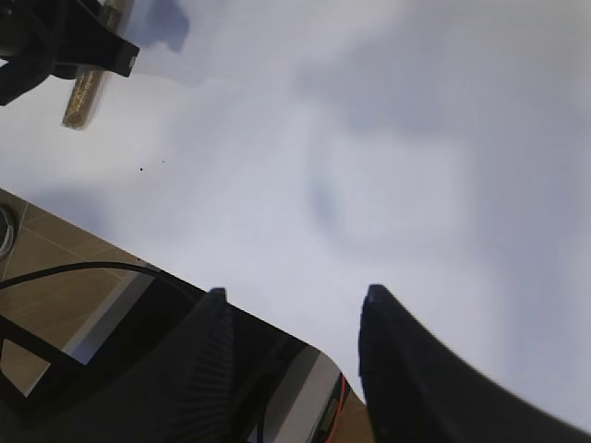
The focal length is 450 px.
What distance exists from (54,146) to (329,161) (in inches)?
8.99

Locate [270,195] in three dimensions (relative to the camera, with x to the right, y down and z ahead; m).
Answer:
(-0.021, -0.007, 0.346)

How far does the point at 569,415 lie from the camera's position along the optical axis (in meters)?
0.319

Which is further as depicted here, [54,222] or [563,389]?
[54,222]

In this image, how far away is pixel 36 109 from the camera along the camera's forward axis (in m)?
0.377

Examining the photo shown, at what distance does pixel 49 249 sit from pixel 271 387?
2.961 feet

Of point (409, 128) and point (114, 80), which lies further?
point (114, 80)

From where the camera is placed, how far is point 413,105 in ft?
1.045

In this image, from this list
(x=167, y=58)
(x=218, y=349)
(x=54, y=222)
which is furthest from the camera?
(x=54, y=222)

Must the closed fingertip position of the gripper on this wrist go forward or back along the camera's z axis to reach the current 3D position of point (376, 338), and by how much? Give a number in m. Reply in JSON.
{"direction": "back", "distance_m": 0.021}

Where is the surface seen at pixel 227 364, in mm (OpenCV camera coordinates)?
(-17, 39, 111)

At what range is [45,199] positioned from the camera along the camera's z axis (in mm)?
383

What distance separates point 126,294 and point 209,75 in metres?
0.549

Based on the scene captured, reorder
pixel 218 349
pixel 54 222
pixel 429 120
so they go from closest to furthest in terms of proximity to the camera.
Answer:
pixel 218 349, pixel 429 120, pixel 54 222

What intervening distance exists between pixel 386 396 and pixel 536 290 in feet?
0.874

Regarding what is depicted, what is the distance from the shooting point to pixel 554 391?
32.0 cm

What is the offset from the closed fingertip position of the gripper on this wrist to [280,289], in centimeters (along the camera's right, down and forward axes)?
(-1.2, 4.1, 23.1)

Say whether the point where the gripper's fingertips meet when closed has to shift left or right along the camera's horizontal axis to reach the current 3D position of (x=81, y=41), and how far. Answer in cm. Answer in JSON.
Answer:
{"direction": "left", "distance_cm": 11.3}

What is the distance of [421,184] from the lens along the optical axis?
32.3cm

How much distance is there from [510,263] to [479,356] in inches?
2.80

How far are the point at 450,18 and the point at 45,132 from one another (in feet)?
1.067

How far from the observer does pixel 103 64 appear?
0.845 feet

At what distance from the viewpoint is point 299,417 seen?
0.750 metres

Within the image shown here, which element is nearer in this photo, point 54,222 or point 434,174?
point 434,174

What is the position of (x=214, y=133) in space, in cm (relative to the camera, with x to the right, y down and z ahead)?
(-6.4, -5.5, 34.9)

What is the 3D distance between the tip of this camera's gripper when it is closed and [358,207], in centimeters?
21.9

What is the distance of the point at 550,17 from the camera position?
11.64 inches
